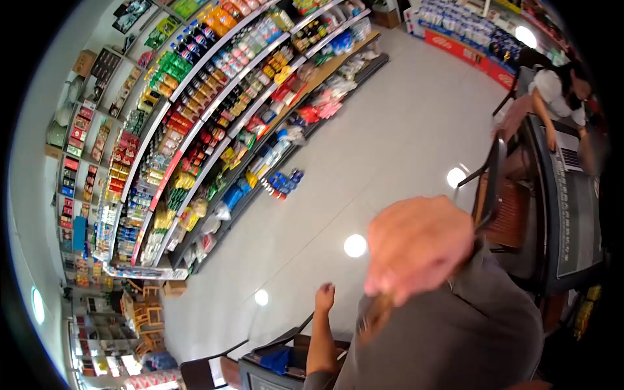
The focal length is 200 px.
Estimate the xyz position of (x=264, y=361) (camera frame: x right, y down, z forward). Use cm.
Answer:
(-19.6, 67.2, 62.0)

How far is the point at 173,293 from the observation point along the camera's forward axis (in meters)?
2.006

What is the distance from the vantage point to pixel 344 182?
1944mm

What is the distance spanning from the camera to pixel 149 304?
82.49 inches

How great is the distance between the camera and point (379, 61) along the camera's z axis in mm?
1621

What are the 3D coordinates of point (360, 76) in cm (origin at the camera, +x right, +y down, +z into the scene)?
(49.4, -124.6, 167.1)

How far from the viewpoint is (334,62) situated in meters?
1.460

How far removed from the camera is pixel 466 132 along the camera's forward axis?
1434 mm

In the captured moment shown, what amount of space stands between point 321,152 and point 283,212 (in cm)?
66.6

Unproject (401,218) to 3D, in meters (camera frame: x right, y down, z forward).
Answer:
(0.068, 0.013, 0.139)

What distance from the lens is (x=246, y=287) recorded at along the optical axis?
1.941 meters

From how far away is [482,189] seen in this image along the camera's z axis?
2.462 ft

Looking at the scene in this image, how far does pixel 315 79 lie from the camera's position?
150.8 centimetres

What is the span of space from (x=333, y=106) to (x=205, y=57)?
1.165m
